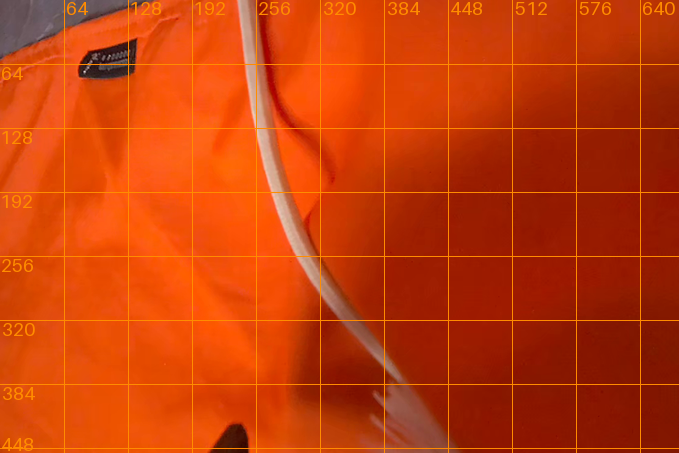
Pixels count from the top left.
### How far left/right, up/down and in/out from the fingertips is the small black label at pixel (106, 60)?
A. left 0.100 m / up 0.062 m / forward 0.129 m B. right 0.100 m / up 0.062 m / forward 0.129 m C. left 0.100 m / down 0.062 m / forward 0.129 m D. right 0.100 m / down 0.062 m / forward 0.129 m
A.

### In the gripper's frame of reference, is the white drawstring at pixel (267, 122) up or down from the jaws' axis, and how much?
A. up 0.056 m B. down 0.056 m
A.

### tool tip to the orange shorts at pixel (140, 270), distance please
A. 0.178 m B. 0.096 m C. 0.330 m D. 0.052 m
B.

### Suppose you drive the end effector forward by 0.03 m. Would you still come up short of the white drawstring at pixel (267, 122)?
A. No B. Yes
B.

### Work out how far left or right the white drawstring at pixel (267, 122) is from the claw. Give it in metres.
Left 0.019 m.

